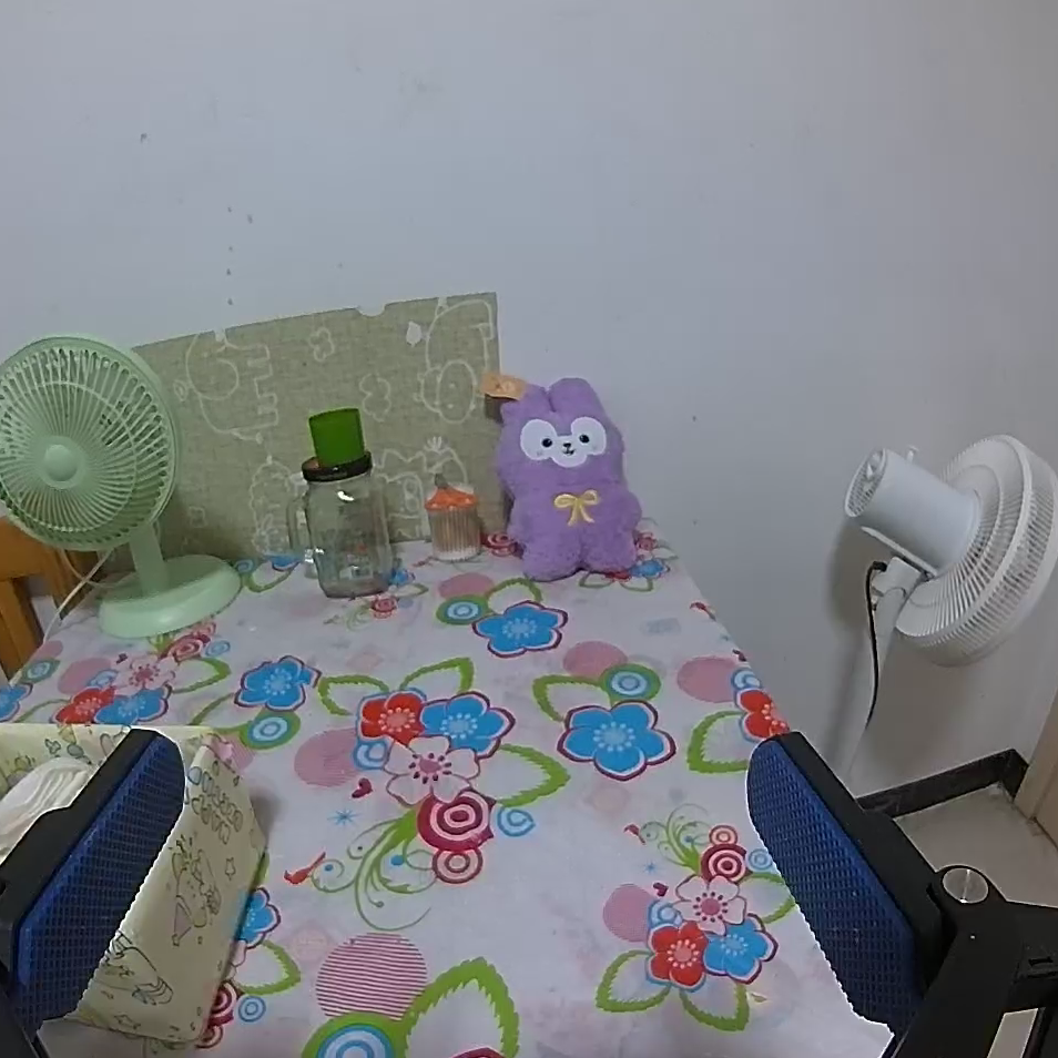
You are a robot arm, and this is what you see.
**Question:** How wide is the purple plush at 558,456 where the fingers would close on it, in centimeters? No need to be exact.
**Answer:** Just about 12 cm.

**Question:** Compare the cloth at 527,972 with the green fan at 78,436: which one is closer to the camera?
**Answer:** That's the cloth.

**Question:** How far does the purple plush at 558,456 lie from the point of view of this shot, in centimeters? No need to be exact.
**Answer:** It's roughly 69 cm from the lens.

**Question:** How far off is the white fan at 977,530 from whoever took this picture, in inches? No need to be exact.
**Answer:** Approximately 24 in.

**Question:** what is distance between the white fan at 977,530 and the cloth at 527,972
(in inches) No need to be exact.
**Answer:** I get 27 in.

